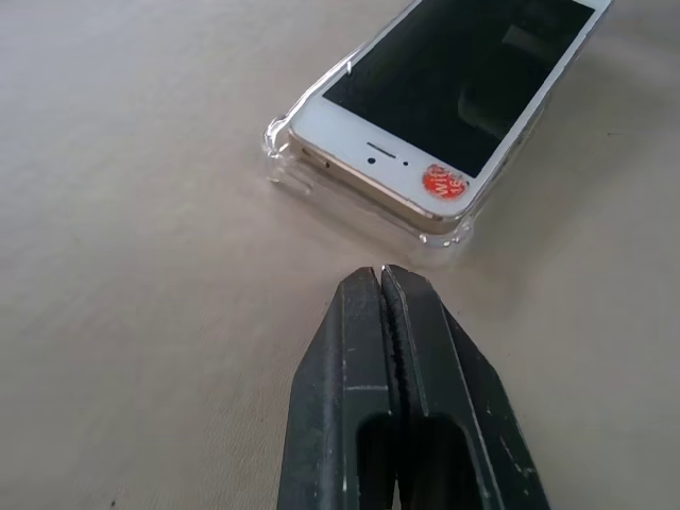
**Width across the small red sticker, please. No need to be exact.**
approximately 0.01 m

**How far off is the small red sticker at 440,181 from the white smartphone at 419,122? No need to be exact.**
approximately 0.02 m

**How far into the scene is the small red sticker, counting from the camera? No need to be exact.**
approximately 0.11 m

